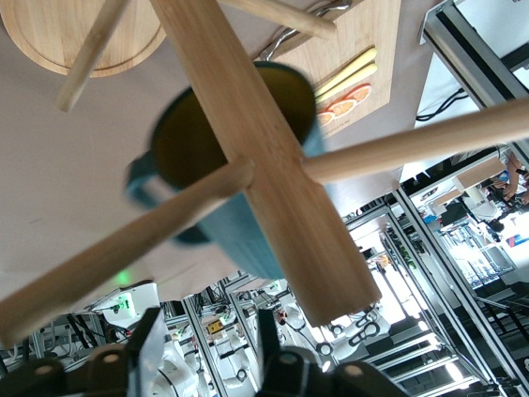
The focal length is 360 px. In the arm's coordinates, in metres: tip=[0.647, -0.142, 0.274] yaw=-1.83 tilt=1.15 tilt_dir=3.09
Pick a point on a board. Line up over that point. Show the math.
Board: at (48, 12)
Spot straight below the gripper: (153, 208)
Gap right in the picture ≈ -0.018 m
Gap up in the picture ≈ -0.025 m (measured parallel to the ground, though from here the point appears above the landing spot)
Picture right, in the arm's axes = (cos(yaw), sin(yaw)) = (cos(-1.83), sin(-1.83)) = (-0.256, -0.967)
Picture up, in the arm's axes = (-sin(yaw), cos(yaw)) = (0.967, -0.256)
Move = gap right × picture right + gap up × picture up = -0.018 × (-0.256, -0.967) + (-0.025) × (0.967, -0.256) = (-0.020, 0.024) m
Target = tip + move = (0.647, -0.142) + (-0.020, 0.024) = (0.627, -0.118) m
Length of the move = √((-0.020)² + 0.024²) = 0.031 m
Lined up before the move (within 0.02 m)? 0.031 ≥ 0.02, so no
